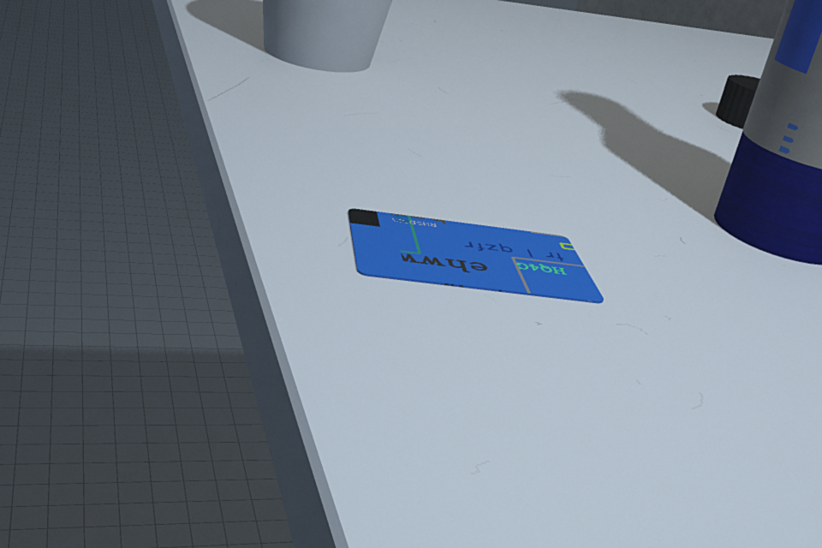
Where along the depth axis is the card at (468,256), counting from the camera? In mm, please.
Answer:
368 mm.
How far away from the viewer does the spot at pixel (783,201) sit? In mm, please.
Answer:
422 mm.
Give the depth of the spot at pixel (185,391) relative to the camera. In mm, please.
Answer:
1874 mm.
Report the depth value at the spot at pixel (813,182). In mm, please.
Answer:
415 mm.
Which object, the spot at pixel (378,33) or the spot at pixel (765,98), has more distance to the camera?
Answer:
The spot at pixel (378,33).
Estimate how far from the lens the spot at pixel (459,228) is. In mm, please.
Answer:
390 mm.
